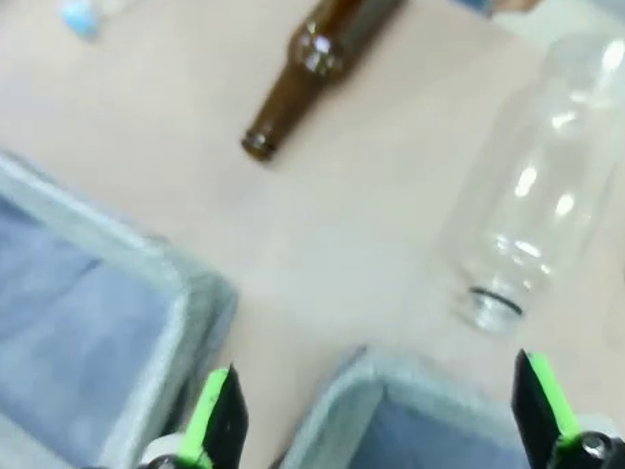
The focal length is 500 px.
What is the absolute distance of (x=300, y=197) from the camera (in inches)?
14.18

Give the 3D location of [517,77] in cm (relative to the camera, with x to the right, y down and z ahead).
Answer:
(16.9, -13.4, 37.7)

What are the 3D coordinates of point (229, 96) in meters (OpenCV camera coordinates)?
(-0.066, -0.108, 0.376)

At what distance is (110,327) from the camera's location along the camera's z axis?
13.28 inches

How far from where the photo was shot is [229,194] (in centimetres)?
36.2

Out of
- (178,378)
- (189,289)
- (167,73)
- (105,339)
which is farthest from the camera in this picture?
(167,73)

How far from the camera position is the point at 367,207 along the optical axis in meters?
0.358

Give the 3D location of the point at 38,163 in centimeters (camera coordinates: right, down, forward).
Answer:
(-23.0, -6.1, 37.1)

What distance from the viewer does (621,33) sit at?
1.366 metres

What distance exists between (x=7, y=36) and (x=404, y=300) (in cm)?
44.6

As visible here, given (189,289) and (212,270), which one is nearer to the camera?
(189,289)

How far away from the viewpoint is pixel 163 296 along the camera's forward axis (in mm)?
335

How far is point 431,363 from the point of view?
0.336 m

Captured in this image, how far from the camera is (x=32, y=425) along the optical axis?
324mm

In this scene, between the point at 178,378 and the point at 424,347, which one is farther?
the point at 424,347

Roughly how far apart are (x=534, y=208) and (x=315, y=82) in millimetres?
190

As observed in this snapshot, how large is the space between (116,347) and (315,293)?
0.150 m

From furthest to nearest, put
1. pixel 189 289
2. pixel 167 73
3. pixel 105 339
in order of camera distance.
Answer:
1. pixel 167 73
2. pixel 105 339
3. pixel 189 289

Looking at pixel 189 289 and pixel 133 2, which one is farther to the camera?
pixel 133 2

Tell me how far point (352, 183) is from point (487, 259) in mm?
114

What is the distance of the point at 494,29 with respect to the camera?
386 mm

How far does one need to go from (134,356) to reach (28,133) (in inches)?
8.50

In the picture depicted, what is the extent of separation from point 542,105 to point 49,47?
439 mm
